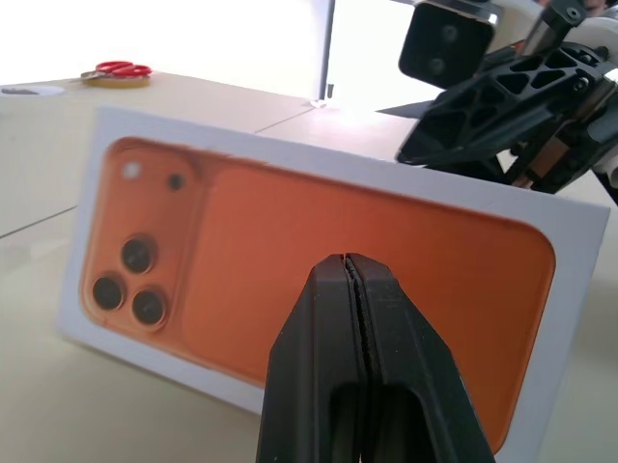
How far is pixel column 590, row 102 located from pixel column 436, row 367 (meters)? The distance is about 0.128 meters.
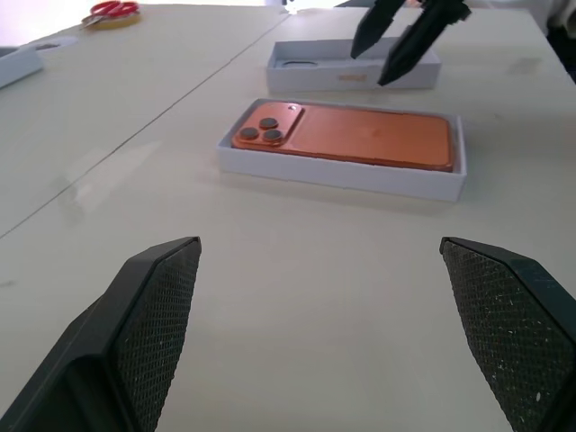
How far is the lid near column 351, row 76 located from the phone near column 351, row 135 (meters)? The distance is about 0.141 meters.
